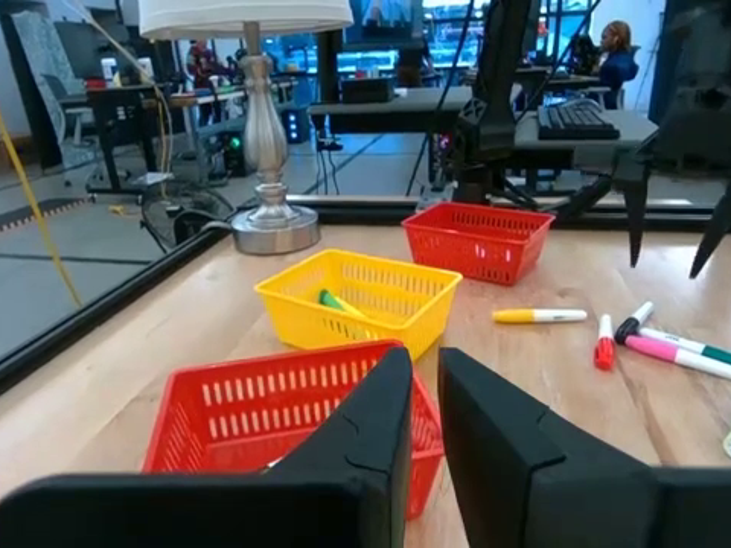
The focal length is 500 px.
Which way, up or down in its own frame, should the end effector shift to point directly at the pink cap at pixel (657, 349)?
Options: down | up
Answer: down
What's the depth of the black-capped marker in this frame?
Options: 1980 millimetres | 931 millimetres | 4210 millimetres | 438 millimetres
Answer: 438 millimetres
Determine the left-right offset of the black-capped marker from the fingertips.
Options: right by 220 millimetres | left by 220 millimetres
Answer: right by 220 millimetres
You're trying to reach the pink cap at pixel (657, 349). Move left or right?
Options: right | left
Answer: right
